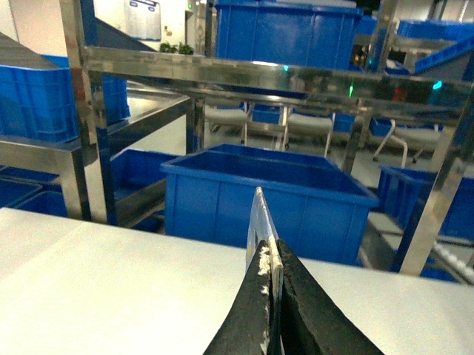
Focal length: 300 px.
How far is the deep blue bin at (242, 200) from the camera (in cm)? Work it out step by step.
True size ≈ 44.3 cm
Opposite edges: (166, 188), (366, 220)
Size in pixels = sqrt((366 - 166)^2 + (220 - 188)^2) = 203 px
Distance from the camera = focal length * true size / size in pixels = 300 * 44.3 / 203 = 65.5 cm
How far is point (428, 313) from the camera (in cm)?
49.5
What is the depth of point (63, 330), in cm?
41.4
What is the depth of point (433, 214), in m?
0.522
